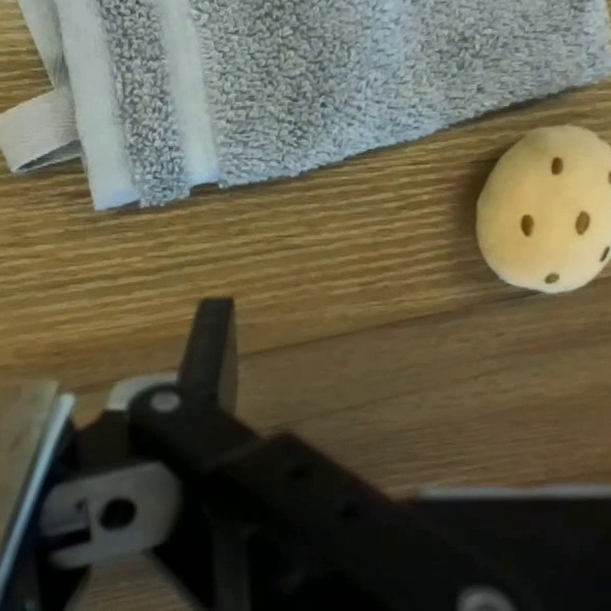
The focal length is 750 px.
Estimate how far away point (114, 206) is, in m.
0.234
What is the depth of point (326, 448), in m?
0.280
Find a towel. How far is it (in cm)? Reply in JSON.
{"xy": [309, 13], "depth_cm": 23.0}
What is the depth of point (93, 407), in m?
0.266
